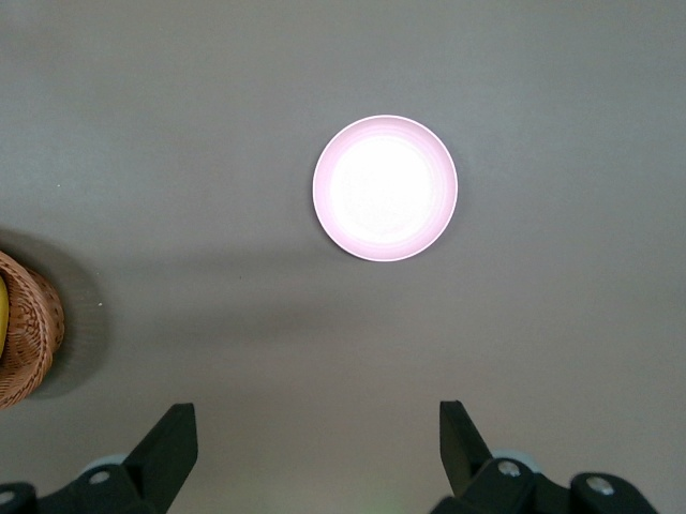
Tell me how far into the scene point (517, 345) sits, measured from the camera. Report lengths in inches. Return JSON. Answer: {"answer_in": 24.4}
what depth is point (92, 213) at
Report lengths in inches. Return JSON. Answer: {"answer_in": 23.1}
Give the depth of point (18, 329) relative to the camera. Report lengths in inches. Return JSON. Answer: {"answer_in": 23.7}
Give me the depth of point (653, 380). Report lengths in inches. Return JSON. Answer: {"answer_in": 24.8}
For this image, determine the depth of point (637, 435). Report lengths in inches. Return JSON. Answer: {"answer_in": 25.4}
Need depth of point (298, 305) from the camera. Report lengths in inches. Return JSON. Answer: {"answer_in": 24.0}
